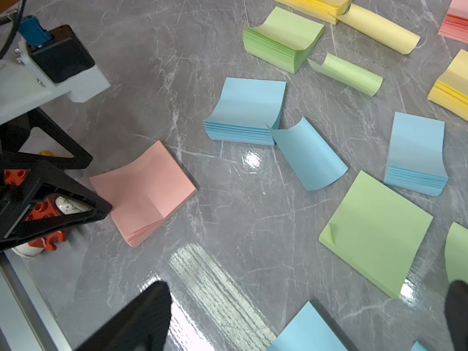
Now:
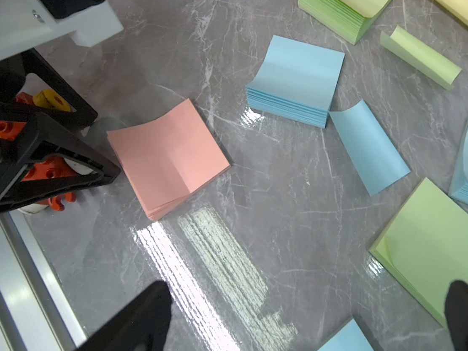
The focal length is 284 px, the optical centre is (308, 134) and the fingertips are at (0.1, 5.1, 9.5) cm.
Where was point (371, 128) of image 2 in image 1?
[313, 139]
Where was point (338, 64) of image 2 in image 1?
[281, 91]
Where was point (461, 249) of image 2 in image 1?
[397, 226]
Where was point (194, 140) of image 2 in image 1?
[165, 174]
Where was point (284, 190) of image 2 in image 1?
[244, 203]
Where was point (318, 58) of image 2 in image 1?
[265, 89]
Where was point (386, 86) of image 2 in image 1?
[323, 102]
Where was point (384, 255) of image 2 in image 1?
[328, 239]
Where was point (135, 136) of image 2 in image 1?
[115, 178]
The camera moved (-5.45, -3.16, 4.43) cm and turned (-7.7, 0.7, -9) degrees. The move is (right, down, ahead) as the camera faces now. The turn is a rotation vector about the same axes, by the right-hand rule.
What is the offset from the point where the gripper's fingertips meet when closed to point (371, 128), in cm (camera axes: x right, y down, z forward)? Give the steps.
In image 1: (313, 139)
Lens distortion: small
Without the rotation = (313, 139) rotated by (7.7, -0.7, 9) degrees = (312, 101)
Disparity in x = 312 − 371 = -59 px
Pixels from centre = 312 − 308 = 4 px
Depth = (focal length × move right − pixels from centre × move ahead) ÷ disparity = (284 × (-5.45) − 4 × 4.43) ÷ (-59) = (-1547.8 − 17.72) ÷ (-59) = -1565.52 ÷ (-59) = 26.5 cm
Right of the camera = (x − centre x) × depth ÷ focal length = (371 − 308) × 26.5 ÷ 284 = 5.9 cm
Down from the camera = (y − centre y) × depth ÷ focal length = (128 − 134) × 26.5 ÷ 284 = -0.6 cm
Offset = (right, down, depth) − fingertips = (5.9, -0.6, 26.5) − (0.1, 5.1, 9.5) = (5.8, -5.7, 17.0) cm
Between the fingers? no
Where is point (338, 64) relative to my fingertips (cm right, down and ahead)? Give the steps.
In image 1: (281, 91)
Lens distortion: small
Without the rotation = (281, 91) rotated by (7.7, -0.7, 9) degrees = (287, 47)
Disparity in x = 287 − 338 = -51 px
Pixels from centre = 287 − 308 = -21 px
Depth = (focal length × move right − pixels from centre × move ahead) ÷ disparity = (284 × (-5.45) − (-21) × 4.43) ÷ (-51) = (-1547.8 − (-93.03)) ÷ (-51) = -1454.77 ÷ (-51) = 28.5 cm
Right of the camera ≈ 3.0 cm
Down from the camera ≈ -6.5 cm
Offset = (right, down, depth) − fingertips = (3.0, -6.5, 28.5) − (0.1, 5.1, 9.5) = (2.9, -11.6, 19.0) cm
Between the fingers? no
